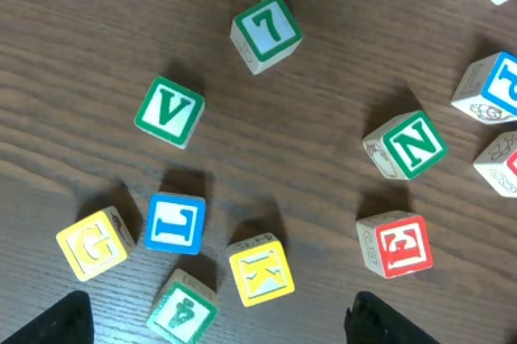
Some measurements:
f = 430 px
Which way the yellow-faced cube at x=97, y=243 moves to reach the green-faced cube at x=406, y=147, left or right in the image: right.
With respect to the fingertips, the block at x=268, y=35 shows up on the right side of the frame.
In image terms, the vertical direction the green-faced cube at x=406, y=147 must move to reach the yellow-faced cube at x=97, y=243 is down.
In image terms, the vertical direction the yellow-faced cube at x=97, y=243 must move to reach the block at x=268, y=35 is up.
